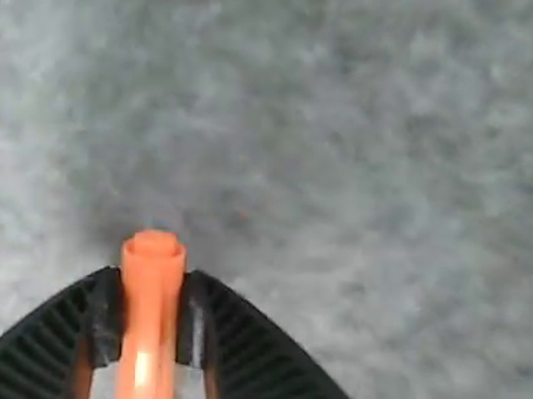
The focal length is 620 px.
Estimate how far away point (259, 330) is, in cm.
10.8
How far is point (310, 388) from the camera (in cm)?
9.4
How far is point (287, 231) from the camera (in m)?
0.13
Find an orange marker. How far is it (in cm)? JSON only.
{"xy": [153, 253], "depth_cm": 11.8}
